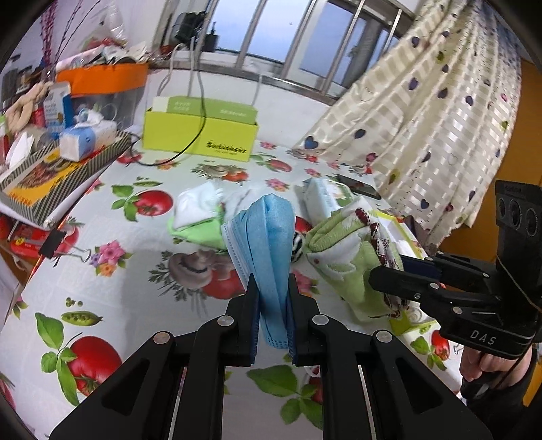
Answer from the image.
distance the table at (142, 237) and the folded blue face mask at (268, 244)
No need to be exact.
22 centimetres
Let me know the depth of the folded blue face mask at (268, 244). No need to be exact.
10 centimetres
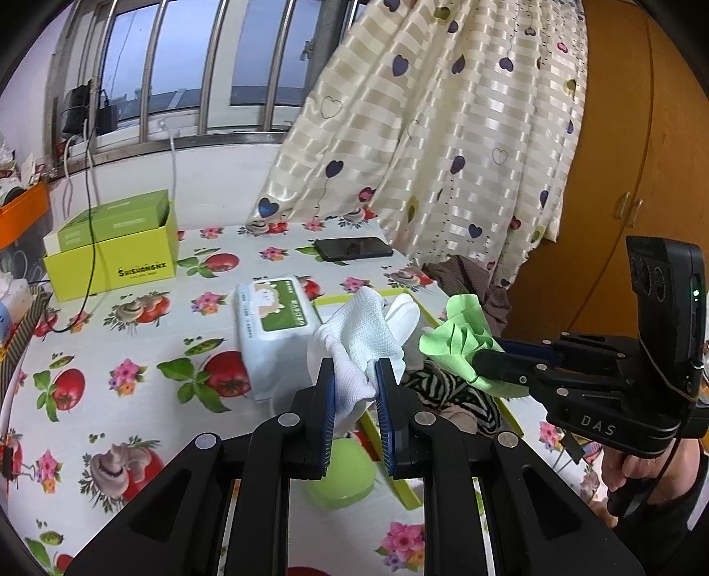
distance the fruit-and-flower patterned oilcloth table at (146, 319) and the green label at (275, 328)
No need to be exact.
23 centimetres
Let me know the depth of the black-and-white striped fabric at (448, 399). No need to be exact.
26 centimetres
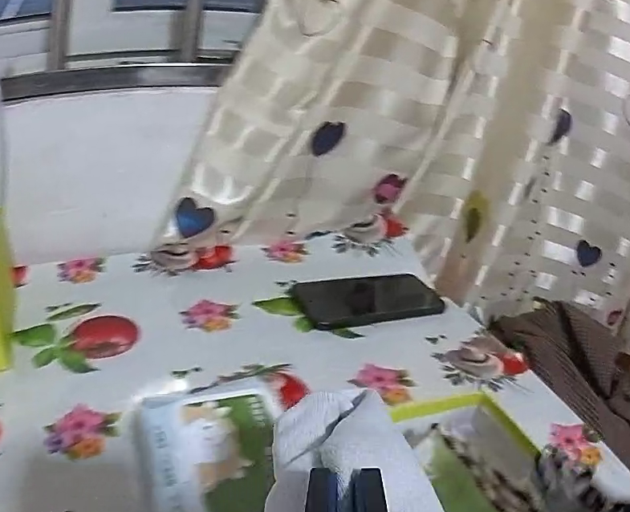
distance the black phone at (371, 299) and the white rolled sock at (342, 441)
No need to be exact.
39 centimetres
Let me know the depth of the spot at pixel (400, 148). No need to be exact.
57 centimetres
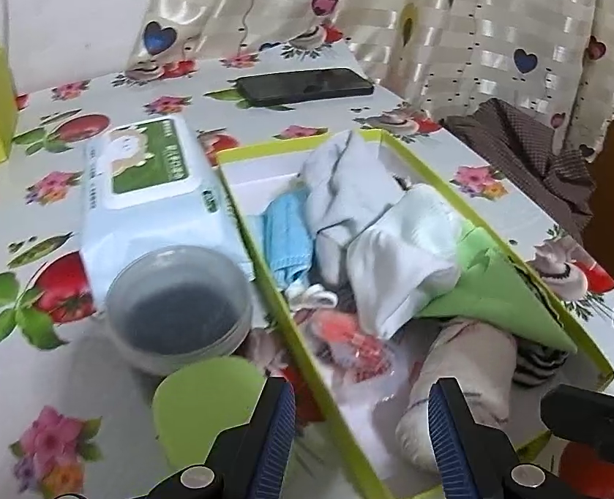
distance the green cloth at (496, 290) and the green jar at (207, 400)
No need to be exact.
15 centimetres
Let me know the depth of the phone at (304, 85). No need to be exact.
53 centimetres
